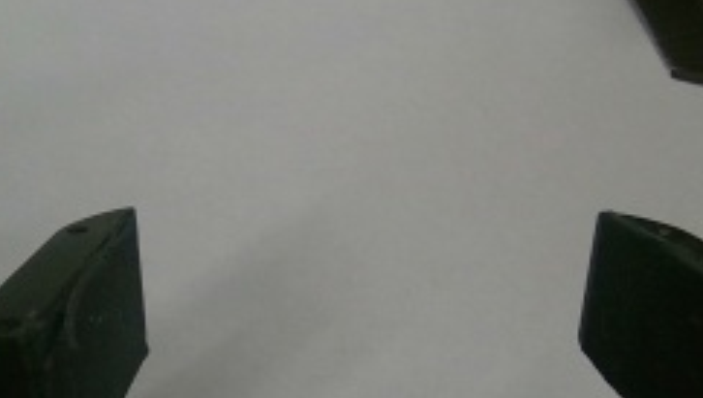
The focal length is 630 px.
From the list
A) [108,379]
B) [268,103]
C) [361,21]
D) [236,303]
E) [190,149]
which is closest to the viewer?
[108,379]

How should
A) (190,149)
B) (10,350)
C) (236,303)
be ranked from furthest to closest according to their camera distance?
(190,149) > (236,303) > (10,350)

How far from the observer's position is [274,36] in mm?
220

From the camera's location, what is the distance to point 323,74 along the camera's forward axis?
0.219m

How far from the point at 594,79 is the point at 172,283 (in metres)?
0.209

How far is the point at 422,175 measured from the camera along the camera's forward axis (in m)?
0.210

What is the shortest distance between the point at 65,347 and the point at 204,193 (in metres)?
0.107

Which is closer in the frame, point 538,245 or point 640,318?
point 640,318

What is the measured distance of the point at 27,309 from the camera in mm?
65

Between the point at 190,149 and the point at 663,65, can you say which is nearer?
the point at 190,149

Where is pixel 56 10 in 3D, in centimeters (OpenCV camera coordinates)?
(-9.0, -5.7, 18.8)

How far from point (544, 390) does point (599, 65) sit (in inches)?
6.60

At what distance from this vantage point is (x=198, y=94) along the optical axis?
0.629ft

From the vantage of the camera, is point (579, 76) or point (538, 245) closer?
point (538, 245)

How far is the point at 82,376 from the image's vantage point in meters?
0.072

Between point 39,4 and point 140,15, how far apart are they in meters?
0.030

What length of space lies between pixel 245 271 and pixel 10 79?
0.275 ft

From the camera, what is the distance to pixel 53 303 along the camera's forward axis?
6.7 centimetres

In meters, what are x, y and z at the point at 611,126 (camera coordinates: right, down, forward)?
(0.105, -0.029, 0.269)

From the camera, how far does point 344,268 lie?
0.177 metres

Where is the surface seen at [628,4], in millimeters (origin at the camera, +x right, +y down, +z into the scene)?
(138, -97, 335)

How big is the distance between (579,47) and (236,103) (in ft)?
0.565

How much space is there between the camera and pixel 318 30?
9.07 inches
